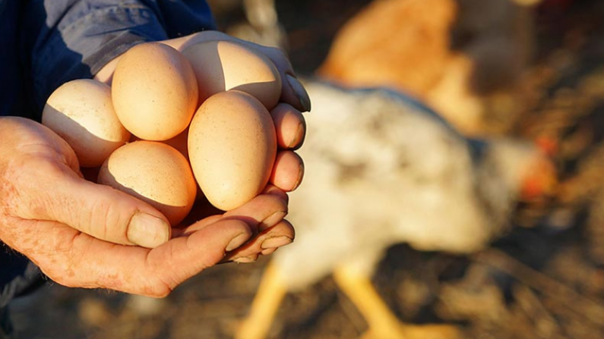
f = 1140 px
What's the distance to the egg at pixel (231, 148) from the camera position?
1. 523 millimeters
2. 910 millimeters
1. 523 millimeters
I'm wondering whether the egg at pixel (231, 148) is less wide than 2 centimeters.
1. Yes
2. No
2. No
